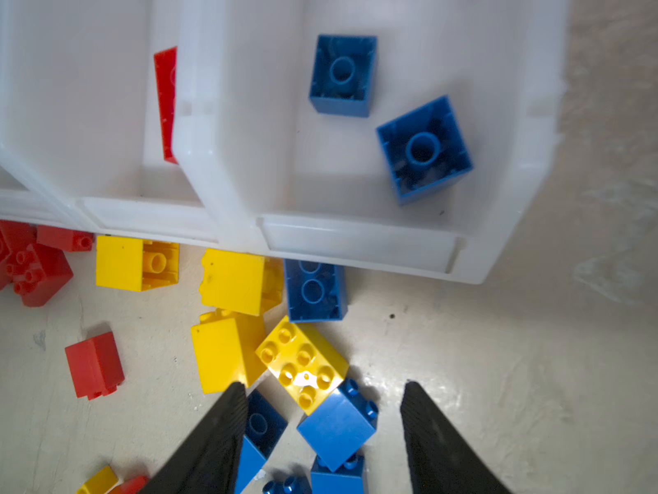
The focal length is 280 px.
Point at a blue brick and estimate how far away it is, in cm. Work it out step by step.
Pixel: (337, 425)
Endpoints: (314, 450), (367, 400)
Span in the image = √((367 - 314)² + (450 - 400)²) = 73 px
Actual span ≈ 4.2 cm
Distance = focal length × actual span / span in the image = 280 × 4.2 / 73 = 16.1 cm
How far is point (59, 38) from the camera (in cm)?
15.4
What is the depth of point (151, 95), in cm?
20.5
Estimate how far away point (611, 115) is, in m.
0.139
